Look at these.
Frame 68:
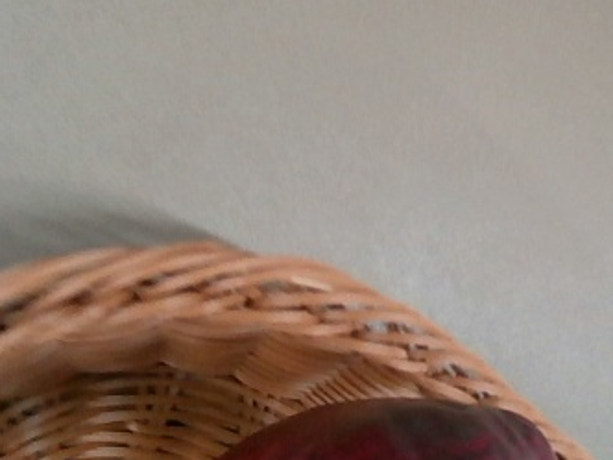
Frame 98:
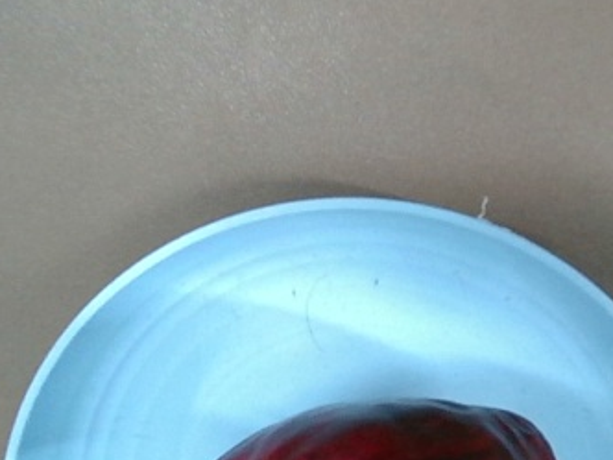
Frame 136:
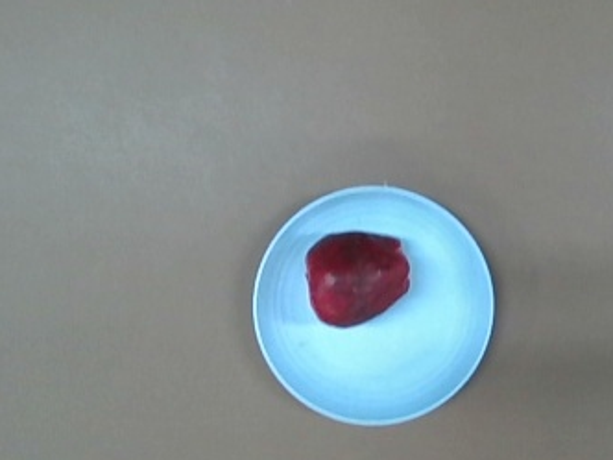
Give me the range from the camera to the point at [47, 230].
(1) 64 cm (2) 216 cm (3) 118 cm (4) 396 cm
1
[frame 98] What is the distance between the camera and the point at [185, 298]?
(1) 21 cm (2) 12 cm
1
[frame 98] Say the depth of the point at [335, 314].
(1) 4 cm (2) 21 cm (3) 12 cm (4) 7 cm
2
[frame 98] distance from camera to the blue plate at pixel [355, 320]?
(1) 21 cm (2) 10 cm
1
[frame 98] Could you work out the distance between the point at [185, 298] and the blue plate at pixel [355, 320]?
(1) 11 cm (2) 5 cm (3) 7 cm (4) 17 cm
2
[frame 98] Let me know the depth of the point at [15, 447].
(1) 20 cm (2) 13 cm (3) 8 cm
1
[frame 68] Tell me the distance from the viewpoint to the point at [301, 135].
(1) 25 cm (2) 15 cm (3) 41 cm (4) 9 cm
1
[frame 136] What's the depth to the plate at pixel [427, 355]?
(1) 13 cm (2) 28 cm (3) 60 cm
3
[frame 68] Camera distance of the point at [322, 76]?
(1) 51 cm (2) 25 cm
2
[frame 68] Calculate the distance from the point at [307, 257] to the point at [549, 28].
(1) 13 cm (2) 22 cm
1
